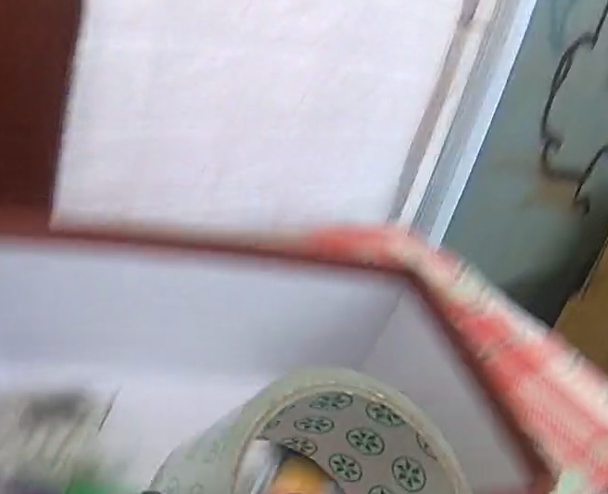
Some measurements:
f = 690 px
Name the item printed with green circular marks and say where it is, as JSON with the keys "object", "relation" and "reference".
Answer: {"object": "roll of tape", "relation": "in", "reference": "box"}
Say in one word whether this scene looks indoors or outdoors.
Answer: Indoors
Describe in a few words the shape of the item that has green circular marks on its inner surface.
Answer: a hollow cylinder
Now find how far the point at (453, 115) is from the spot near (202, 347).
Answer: 0.529 m
